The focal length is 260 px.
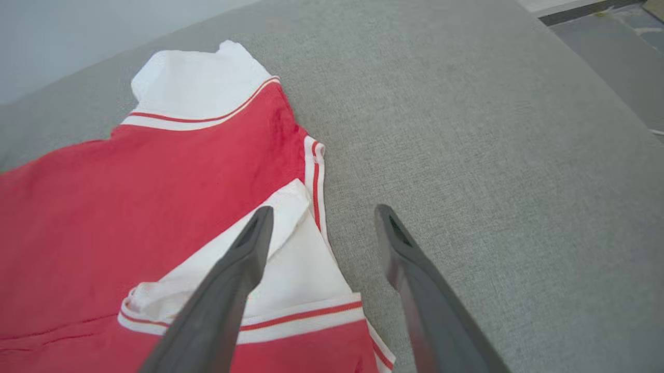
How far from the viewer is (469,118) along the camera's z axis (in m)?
0.20

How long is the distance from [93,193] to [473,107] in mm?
332

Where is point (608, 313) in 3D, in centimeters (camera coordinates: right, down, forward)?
(17.4, 6.8, 15.1)

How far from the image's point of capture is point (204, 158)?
8.39 inches

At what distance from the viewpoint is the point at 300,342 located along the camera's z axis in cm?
15.3

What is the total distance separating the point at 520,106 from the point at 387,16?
6.46 inches

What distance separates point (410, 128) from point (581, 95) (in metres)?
0.15

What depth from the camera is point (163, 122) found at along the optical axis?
230 millimetres

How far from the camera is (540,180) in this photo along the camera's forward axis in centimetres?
18.1

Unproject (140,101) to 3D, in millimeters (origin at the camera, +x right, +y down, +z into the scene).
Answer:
(-186, -101, 242)

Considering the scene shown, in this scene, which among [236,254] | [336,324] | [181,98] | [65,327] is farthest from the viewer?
[181,98]

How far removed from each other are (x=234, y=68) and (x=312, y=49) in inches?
3.11

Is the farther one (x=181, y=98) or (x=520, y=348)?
(x=181, y=98)

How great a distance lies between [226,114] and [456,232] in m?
0.21

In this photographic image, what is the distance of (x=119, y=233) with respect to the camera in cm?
20.1

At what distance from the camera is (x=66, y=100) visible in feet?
0.94

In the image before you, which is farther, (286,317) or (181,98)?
(181,98)

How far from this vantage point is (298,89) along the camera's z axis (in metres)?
0.23

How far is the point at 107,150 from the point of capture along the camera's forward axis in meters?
0.23

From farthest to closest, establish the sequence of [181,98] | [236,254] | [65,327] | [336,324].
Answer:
[181,98], [65,327], [336,324], [236,254]

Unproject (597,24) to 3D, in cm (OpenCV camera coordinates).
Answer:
(73.7, -50.5, 66.1)

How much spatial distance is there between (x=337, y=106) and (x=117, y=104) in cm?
23.7
